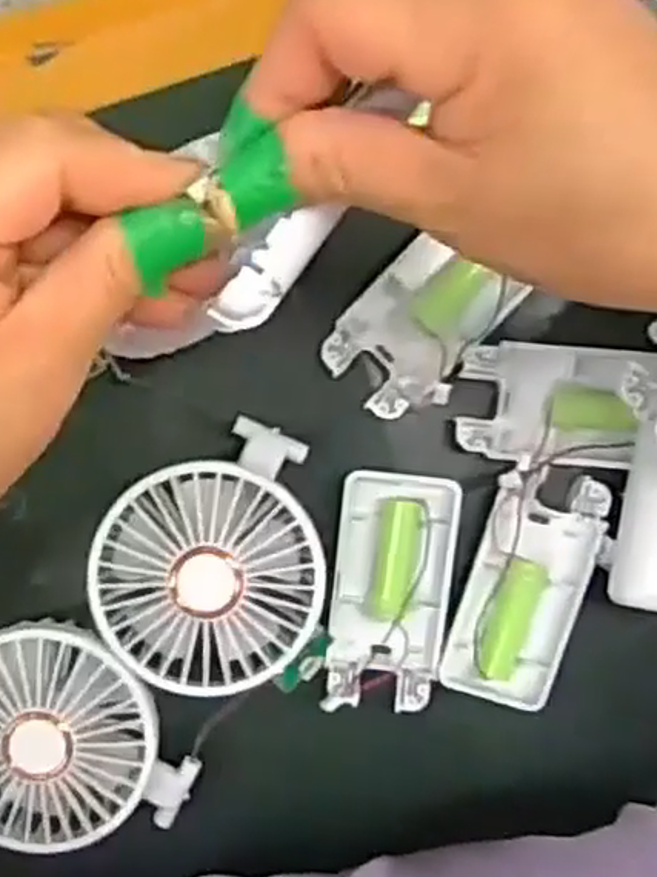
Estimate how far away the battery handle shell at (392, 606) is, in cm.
41.9
